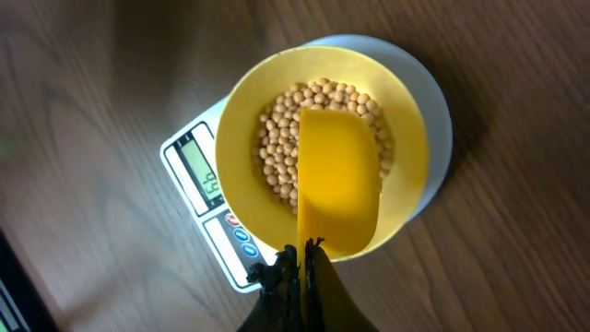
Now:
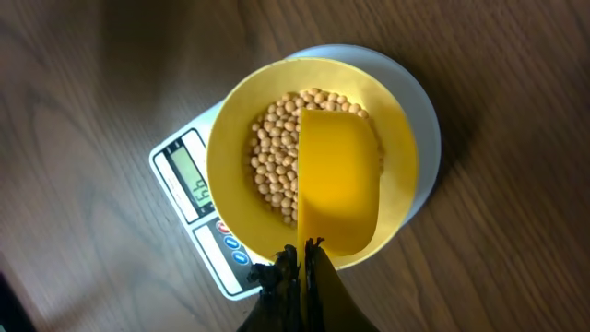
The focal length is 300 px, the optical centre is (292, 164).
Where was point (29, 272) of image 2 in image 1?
[46, 263]
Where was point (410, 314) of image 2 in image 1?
[421, 308]
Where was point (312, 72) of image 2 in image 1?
[320, 61]
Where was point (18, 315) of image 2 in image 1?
[38, 305]
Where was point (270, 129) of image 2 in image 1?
[278, 120]
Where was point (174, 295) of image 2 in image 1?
[185, 287]
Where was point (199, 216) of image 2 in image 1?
[209, 208]
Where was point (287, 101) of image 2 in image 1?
[295, 92]
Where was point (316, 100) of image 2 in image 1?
[324, 91]
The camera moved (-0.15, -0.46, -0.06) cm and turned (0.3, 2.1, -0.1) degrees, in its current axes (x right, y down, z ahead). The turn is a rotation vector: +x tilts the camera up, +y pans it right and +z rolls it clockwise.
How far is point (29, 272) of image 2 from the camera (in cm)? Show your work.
Match in image 1: (46, 263)
Lens distortion: small
Corrected for the turn = (46, 263) rotated by (-0.3, -2.1, 0.1) degrees = (26, 267)
Shift in y = 267 - 272 = -5 px, too small to triangulate
Estimated depth: about 32.8 cm
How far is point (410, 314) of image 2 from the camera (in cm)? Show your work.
Match in image 1: (421, 308)
Lens distortion: small
Corrected for the turn = (421, 308) rotated by (-0.3, -2.1, 0.1) degrees = (408, 308)
Shift in y = 308 - 314 = -6 px, too small to triangulate
Estimated depth: about 24.5 cm
